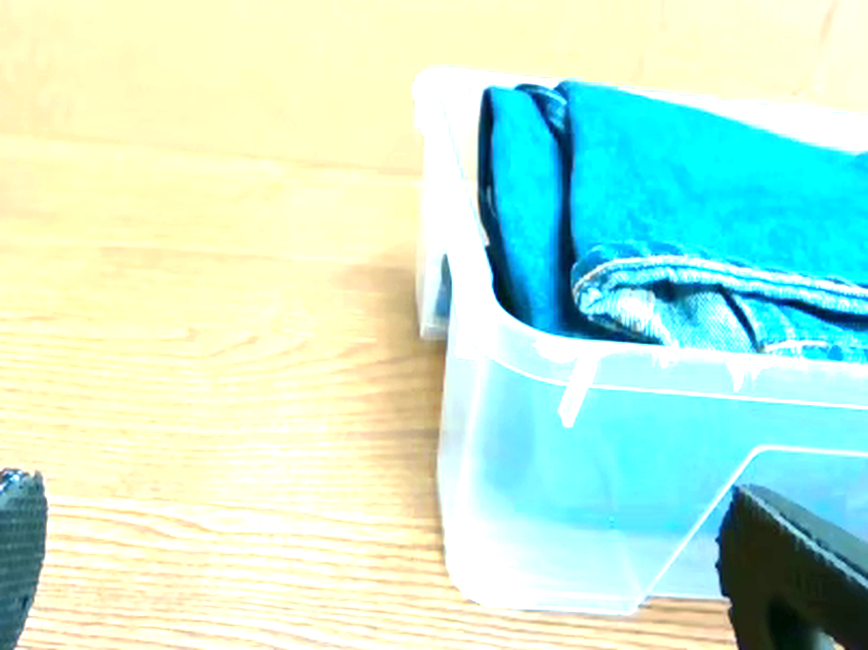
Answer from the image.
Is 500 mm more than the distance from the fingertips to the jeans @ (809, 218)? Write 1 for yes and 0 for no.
1
